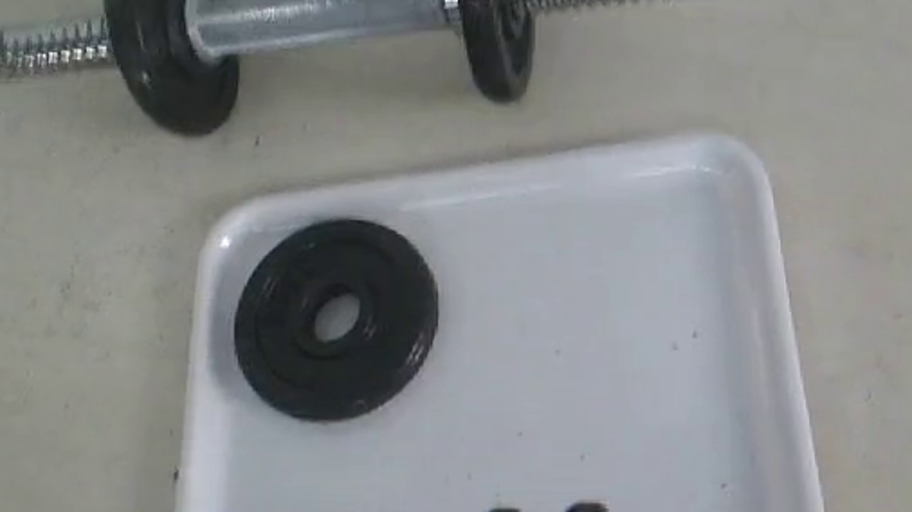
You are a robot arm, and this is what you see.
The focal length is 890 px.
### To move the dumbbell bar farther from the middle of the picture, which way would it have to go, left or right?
left

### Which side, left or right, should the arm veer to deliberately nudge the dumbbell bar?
left

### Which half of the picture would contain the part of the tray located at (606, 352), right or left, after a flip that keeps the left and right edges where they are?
right

